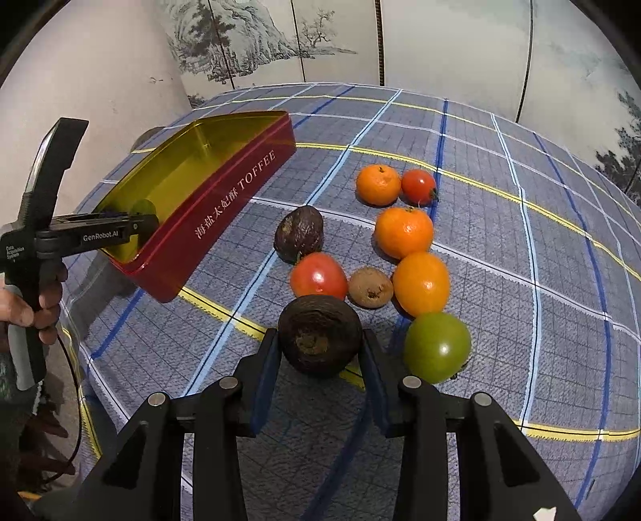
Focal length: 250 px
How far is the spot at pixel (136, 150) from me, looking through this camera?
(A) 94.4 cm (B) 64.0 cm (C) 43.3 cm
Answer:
C
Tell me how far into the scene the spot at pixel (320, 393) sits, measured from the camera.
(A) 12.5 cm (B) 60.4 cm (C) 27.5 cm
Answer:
A
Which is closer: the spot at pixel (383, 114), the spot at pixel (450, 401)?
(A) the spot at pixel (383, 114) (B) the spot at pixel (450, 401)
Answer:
B
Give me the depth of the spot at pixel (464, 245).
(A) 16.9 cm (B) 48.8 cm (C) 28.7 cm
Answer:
A
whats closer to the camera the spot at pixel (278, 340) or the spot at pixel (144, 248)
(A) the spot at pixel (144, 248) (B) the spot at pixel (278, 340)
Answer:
B
